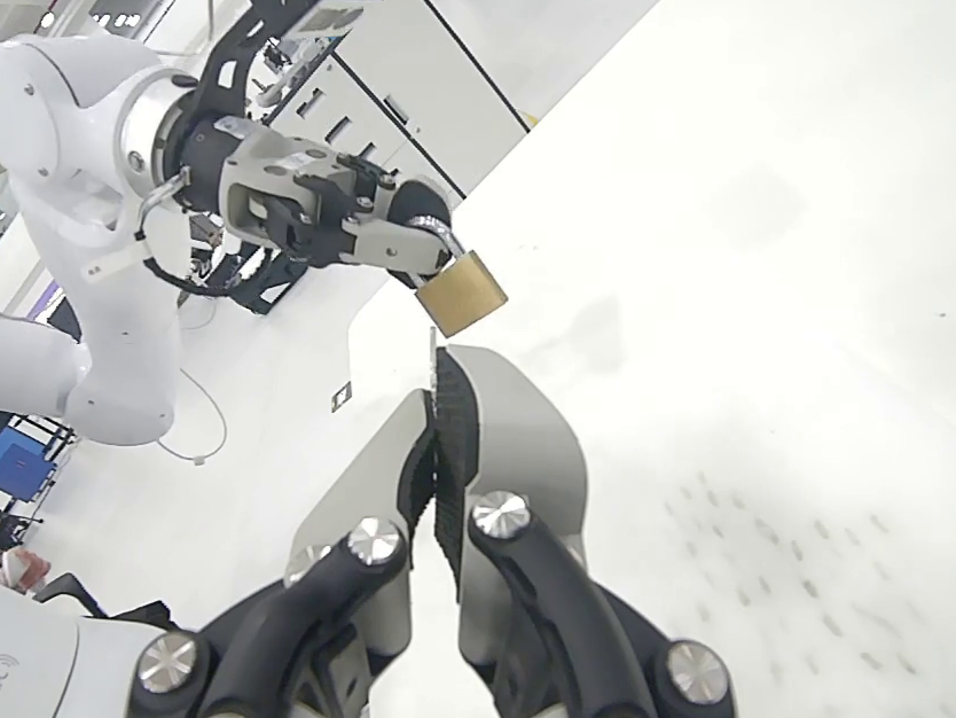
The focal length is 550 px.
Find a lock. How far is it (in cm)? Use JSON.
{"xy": [463, 291], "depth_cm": 28.5}
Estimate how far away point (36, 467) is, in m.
4.71
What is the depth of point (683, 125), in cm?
42.9
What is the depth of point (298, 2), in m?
0.24
